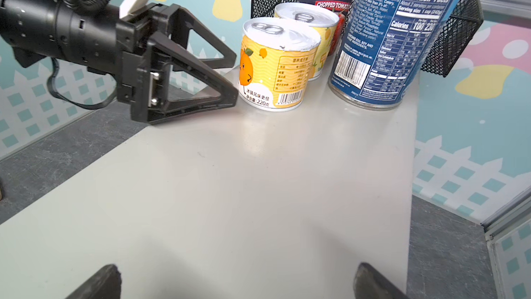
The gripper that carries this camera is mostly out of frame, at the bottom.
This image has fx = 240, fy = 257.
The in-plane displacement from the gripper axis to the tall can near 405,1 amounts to 0.142 m right and 0.098 m up.
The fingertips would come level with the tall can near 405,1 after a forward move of 0.163 m.
